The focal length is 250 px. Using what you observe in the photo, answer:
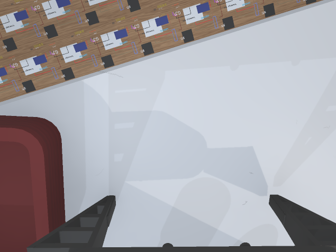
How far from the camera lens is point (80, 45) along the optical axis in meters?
0.980

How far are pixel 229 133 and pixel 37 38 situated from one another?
1040 millimetres

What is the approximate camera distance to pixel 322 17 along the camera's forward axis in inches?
5.55

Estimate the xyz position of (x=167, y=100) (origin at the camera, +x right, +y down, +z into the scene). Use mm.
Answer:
(0, -16, 149)

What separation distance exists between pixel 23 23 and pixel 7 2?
8.5 cm

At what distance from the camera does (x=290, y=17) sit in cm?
14.0

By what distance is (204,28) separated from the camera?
0.988 meters

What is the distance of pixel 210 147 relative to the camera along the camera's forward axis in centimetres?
15.8

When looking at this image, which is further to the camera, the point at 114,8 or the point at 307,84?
the point at 114,8

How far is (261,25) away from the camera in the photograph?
5.53 inches

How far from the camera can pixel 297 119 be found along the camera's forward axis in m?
0.156

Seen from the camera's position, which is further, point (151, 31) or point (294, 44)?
point (151, 31)

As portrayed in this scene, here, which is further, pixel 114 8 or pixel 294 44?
pixel 114 8

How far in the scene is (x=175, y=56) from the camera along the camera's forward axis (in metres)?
0.142

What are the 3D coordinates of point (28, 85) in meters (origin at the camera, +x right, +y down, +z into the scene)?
(-0.571, -0.168, 1.008)

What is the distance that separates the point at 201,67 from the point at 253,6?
0.996m

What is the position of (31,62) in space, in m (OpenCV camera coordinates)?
(-0.549, -0.254, 0.987)

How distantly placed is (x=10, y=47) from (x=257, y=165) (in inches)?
43.55

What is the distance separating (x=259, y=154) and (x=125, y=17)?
3.095ft

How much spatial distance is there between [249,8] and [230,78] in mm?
984

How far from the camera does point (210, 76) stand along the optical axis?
0.480 feet
